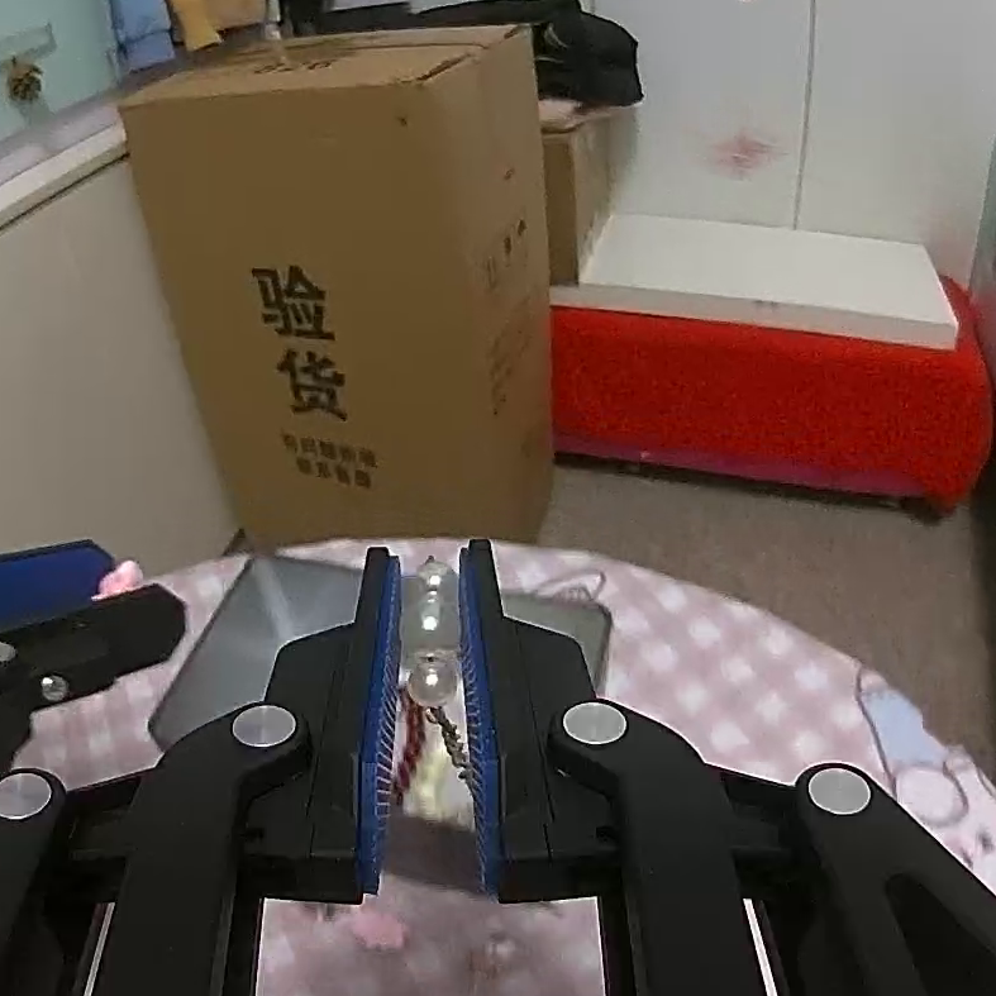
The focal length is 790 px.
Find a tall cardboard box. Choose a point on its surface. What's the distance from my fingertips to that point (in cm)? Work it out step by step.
Where the fingertips would meet: pixel (429, 605), depth ≈ 12.9 cm
Tall cardboard box: pixel (342, 200), depth ≈ 83.8 cm
Ahead = object depth - fingertip depth = 83.8 - 12.9 = 70.9 cm
Right of the fingertips ≈ -8.9 cm
Down from the fingertips ≈ -24.3 cm
Total distance = √(ahead² + right² + down²) = √(70.9² + (-8.9)² + (-24.3)²) = 75.5 cm
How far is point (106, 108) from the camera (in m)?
1.021
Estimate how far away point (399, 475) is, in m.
1.061
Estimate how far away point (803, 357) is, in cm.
111.5
